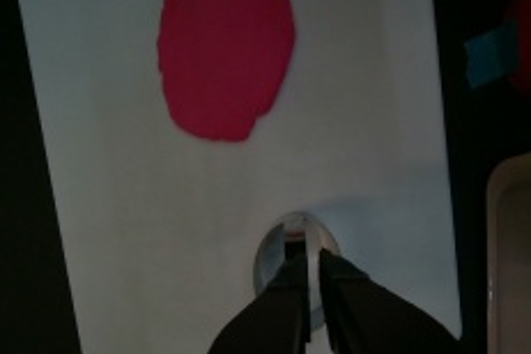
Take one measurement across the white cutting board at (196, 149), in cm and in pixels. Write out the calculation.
Real span ≈ 27.3 cm
Edge pixels: (50, 176), (440, 106)
Apparent span = √((440 - 50)² + (176 - 106)²) = 396 px
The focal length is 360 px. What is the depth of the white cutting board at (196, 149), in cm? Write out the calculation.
Depth = focal length · real span / apparent span = 360 · 27.3 / 396 = 24.8 cm
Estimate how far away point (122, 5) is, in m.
0.24
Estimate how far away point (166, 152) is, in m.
0.25
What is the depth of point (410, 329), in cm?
8.4
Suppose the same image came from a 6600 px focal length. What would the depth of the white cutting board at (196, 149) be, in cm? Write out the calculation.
Depth = focal length · real span / apparent span = 6600 · 27.3 / 396 = 455.0 cm
